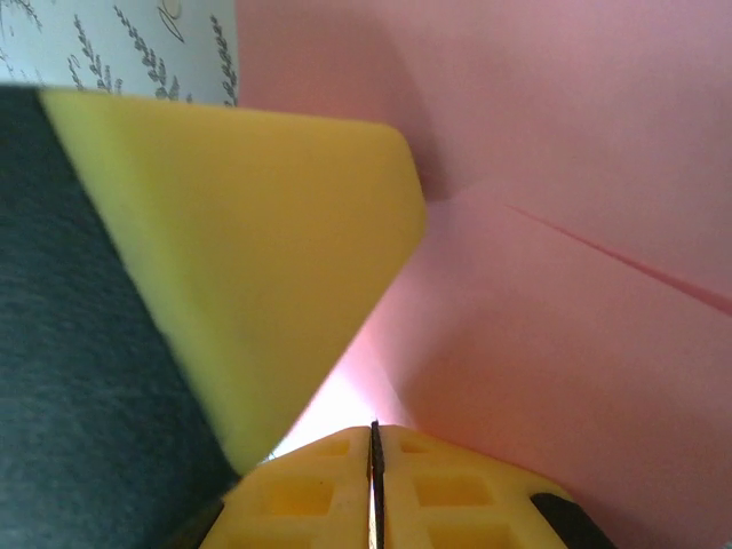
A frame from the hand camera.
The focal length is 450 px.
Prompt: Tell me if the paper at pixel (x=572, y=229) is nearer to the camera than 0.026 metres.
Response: nope

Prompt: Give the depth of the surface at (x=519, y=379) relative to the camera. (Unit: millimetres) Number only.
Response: 70

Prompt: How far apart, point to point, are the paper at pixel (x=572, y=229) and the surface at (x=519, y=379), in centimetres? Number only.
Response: 3

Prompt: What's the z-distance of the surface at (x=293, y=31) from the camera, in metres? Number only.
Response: 0.07

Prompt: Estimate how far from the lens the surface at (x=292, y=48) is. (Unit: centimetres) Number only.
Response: 8

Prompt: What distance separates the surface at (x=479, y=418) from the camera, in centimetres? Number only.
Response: 8

